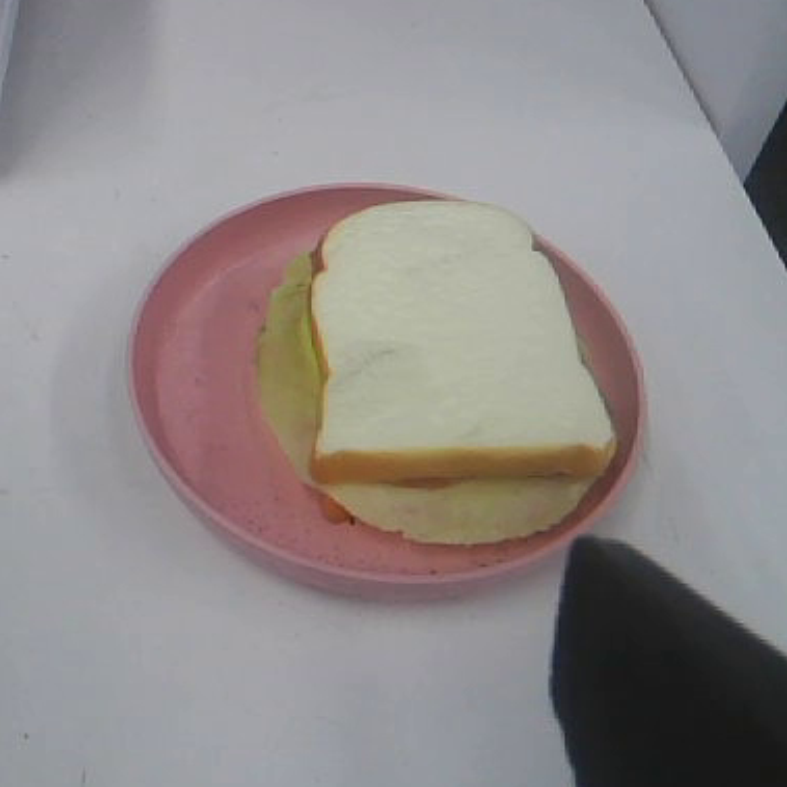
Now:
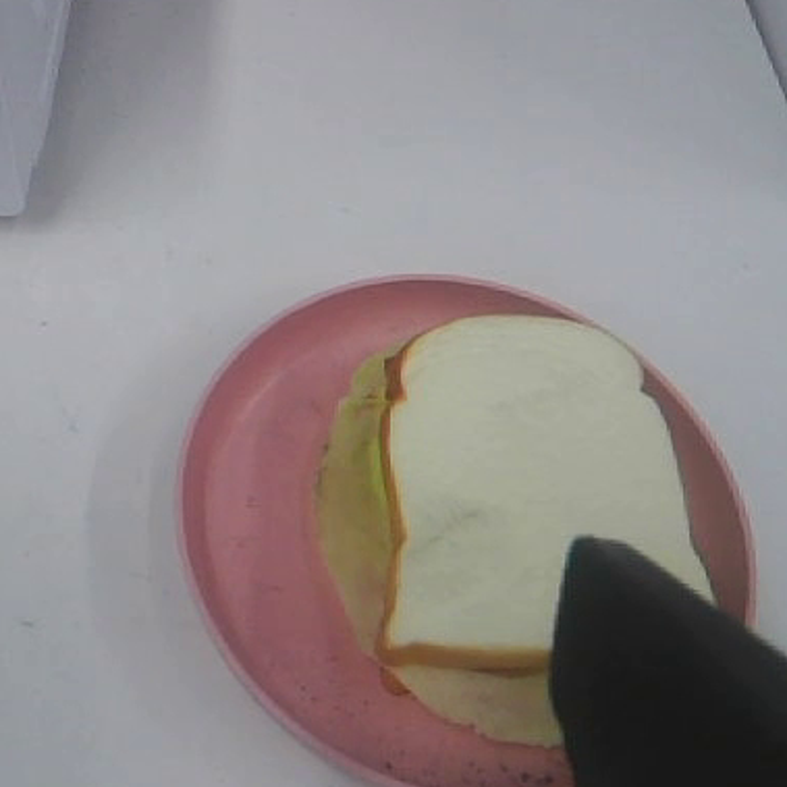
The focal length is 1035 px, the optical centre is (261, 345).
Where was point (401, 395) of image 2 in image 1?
[323, 267]
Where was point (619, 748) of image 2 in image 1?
on the gripper
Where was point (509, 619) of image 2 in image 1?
[424, 427]
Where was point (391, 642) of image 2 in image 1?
[320, 453]
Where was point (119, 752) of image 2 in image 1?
[86, 585]
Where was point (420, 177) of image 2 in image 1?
[340, 122]
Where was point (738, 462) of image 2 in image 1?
[636, 325]
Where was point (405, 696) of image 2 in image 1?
[342, 520]
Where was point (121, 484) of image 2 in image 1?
[80, 376]
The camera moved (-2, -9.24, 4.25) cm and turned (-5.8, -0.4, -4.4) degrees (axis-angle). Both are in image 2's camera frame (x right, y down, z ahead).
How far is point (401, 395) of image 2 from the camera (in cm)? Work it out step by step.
In image 1: (323, 267)
Lens distortion: small
Without the rotation = (323, 267) rotated by (5.8, 0.4, 4.4) degrees = (341, 166)
Disparity in y = 166 - 395 = -229 px
Pixels from centre = 166 - 345 = -179 px
Depth = (focal length × move down - pixels from centre × move ahead) / disparity = (1035 × (-9.24) - (-179) × 4.25) / (-229) = (-9563.4 - (-760.75)) / (-229) = -8802.65 / (-229) = 38.4 cm
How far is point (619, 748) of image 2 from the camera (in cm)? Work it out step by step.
In image 1: it moves with the camera, so can't triangulate
Estimated depth ≈ 10.5 cm
